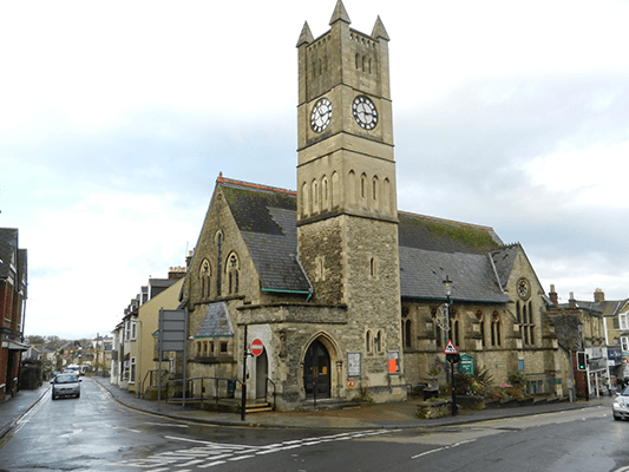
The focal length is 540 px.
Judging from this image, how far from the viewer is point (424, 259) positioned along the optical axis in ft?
118

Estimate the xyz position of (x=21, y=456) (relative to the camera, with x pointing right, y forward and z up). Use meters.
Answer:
(-7.58, 13.95, -5.70)

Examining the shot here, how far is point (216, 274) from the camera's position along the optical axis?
31.1 metres

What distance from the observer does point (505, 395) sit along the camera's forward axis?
94.5 feet

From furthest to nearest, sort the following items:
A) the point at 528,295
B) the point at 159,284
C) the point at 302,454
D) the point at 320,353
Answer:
1. the point at 159,284
2. the point at 528,295
3. the point at 320,353
4. the point at 302,454

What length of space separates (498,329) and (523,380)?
150 inches

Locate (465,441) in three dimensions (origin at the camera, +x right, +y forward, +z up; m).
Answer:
(4.35, 15.47, -5.93)

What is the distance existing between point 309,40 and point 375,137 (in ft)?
23.8

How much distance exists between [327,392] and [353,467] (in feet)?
48.2

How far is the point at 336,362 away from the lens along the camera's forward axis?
25856mm

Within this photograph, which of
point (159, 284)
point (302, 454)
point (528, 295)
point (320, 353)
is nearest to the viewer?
point (302, 454)

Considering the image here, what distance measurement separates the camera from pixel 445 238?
1581 inches

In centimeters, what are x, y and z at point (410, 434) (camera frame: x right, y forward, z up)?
(311, 1747, -647)

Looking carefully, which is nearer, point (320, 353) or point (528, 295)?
point (320, 353)

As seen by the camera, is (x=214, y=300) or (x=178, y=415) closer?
(x=178, y=415)

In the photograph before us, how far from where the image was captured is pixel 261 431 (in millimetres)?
18226

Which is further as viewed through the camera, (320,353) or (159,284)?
(159,284)

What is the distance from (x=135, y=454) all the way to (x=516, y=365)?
28.4 m

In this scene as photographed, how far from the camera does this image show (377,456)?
13.1m

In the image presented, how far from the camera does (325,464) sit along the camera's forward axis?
12062 mm

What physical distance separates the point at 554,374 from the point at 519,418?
16249 millimetres

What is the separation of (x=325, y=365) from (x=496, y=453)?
44.0ft

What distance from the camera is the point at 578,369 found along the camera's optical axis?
34.9 meters
